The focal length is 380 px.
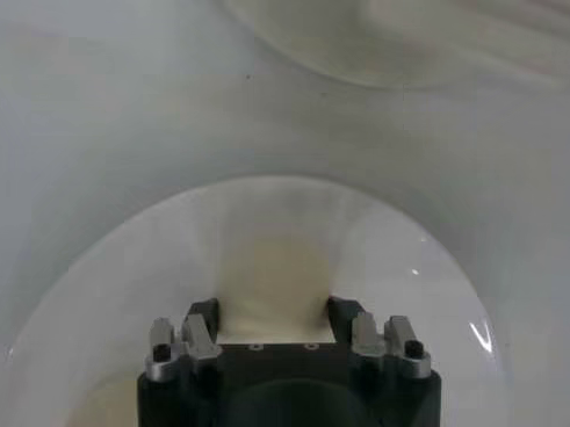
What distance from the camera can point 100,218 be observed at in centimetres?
21.7

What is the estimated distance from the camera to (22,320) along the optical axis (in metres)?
0.204

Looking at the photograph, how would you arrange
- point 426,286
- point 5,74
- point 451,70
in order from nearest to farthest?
point 5,74 → point 426,286 → point 451,70

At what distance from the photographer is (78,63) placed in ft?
0.708

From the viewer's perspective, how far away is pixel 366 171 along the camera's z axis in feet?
0.863

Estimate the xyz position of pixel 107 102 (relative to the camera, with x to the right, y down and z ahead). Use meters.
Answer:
(-0.105, -0.066, 0.219)

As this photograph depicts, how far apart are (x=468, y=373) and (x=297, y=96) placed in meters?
0.218

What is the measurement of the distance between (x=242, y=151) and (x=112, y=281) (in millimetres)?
109

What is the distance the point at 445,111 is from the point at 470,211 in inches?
2.90

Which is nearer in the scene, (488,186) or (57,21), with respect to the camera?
(57,21)

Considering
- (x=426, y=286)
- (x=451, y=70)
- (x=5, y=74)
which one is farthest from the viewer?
(x=451, y=70)

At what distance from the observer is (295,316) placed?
244 mm

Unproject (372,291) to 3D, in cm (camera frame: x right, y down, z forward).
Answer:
(5.6, 5.1, 25.3)

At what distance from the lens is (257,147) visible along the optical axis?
243mm

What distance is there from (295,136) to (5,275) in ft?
0.626

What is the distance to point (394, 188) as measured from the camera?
26.8 centimetres

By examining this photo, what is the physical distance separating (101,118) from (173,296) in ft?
0.370

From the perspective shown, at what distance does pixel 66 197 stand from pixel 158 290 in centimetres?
7.6

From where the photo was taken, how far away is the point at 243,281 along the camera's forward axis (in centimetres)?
22.9

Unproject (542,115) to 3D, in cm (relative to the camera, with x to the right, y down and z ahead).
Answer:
(19.5, -7.4, 30.4)

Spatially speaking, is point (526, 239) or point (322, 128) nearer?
point (322, 128)

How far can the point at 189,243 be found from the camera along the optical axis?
217 mm

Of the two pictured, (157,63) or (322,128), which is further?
(322,128)
